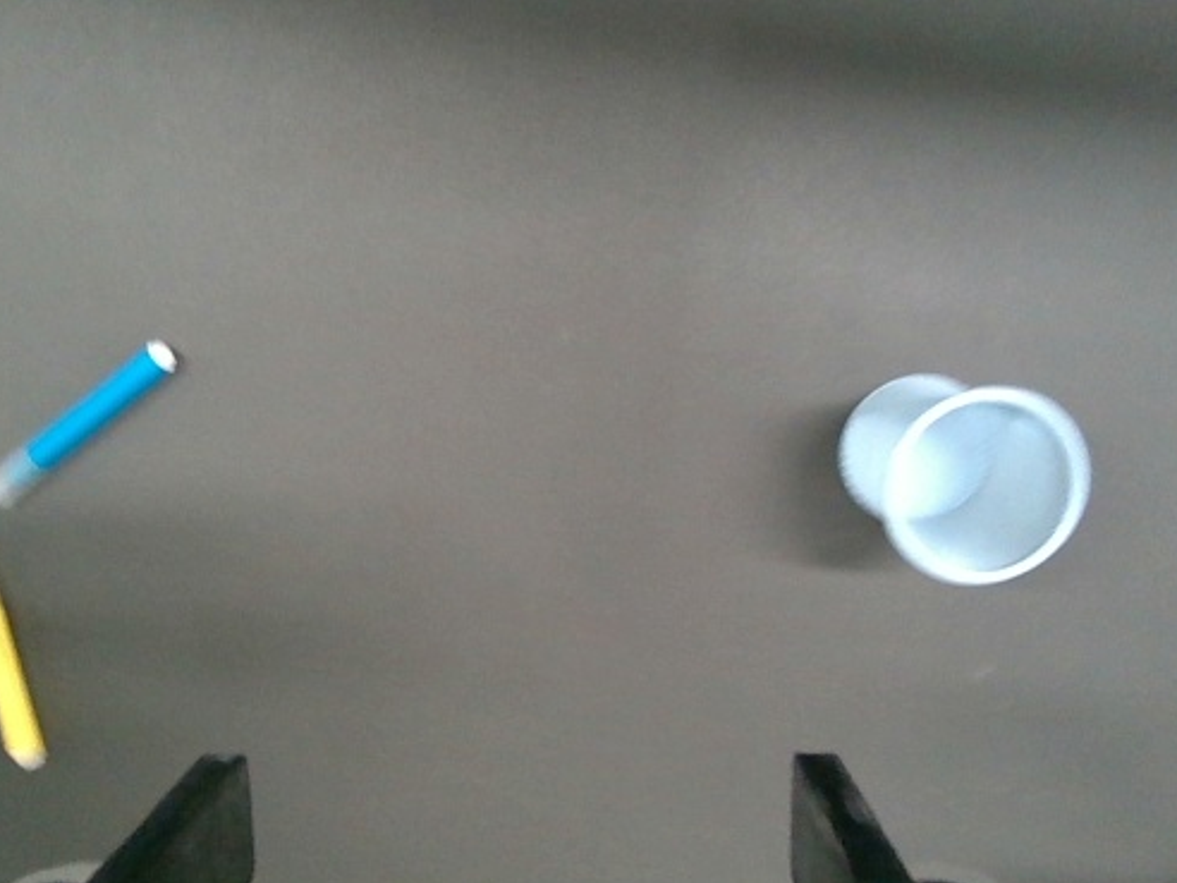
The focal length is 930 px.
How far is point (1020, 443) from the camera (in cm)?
45.2
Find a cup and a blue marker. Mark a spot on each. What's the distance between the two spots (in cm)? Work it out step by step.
Cup: pixel (974, 475), depth ~ 49.5 cm
Blue marker: pixel (8, 482), depth ~ 51.8 cm
Gap across the image ~ 53.4 cm
Depth gap = 51.8 - 49.5 = 2.3 cm
Total distance = sqrt(gap across the image**2 + depth gap**2) = sqrt(53.4**2 + 2.3**2) = 53.4 cm
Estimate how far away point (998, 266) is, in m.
0.49
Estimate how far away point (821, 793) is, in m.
0.13
